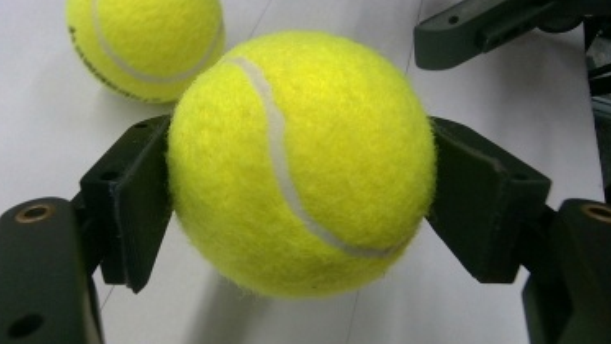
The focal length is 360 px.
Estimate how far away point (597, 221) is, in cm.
6.5
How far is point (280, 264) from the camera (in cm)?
6.5
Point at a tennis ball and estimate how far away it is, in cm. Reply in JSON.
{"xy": [302, 156], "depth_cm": 5.9}
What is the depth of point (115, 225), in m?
0.073
